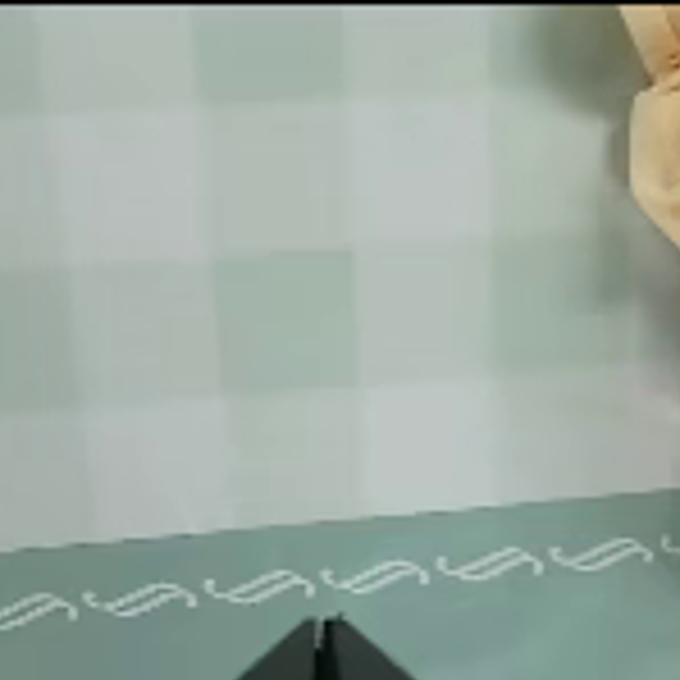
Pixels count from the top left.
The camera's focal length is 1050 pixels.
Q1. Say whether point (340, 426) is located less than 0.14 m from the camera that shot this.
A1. no

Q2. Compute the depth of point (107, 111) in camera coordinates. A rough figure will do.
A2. roughly 0.30 m

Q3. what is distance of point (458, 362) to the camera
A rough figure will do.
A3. roughly 0.33 m

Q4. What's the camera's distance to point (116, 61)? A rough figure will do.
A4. roughly 0.30 m

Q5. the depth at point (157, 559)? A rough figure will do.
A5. roughly 0.32 m

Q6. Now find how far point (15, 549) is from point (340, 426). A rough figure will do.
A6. roughly 0.11 m

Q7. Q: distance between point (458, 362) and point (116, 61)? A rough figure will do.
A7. roughly 0.13 m

